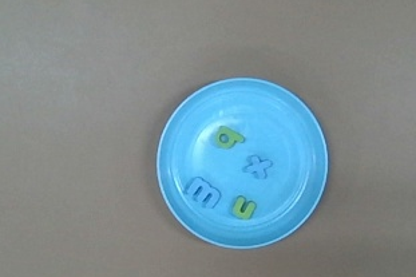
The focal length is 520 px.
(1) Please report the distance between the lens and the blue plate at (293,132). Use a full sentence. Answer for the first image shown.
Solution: Measured from the camera, the blue plate at (293,132) is 62.0 cm away.
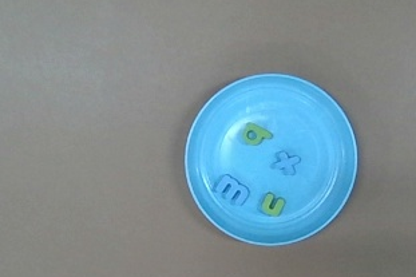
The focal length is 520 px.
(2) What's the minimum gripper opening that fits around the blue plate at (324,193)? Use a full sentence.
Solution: In reality, the blue plate at (324,193) is 20.0 cm wide.
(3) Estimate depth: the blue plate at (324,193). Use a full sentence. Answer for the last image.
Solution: By my estimate, the blue plate at (324,193) is 62.0 cm from the camera.
